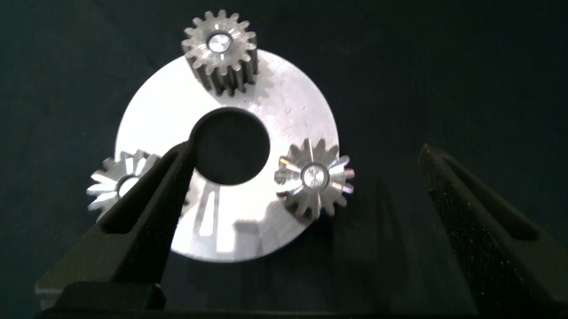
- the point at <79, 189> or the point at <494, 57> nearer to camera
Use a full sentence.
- Weighing the point at <79, 189> against the point at <494, 57> for camera distance, the nearer is the point at <79, 189>.
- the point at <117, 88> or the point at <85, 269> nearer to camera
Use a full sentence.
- Weighing the point at <117, 88> against the point at <85, 269> for camera distance, the nearer is the point at <85, 269>.
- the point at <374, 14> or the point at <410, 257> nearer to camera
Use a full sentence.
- Weighing the point at <374, 14> against the point at <410, 257> for camera distance, the nearer is the point at <410, 257>.
